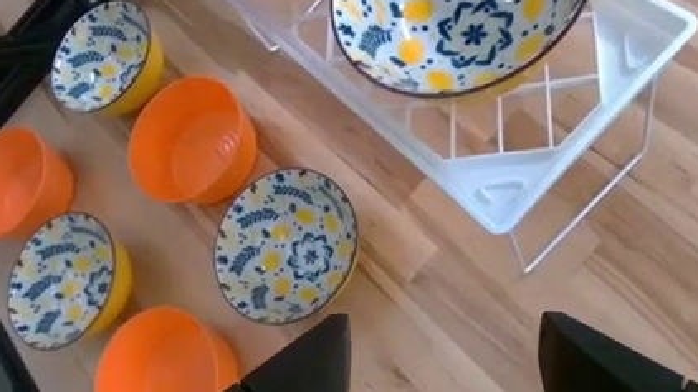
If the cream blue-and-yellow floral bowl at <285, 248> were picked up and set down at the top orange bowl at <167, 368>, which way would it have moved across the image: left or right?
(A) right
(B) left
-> B
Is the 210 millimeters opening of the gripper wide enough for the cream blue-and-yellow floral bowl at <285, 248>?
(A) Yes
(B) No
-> A
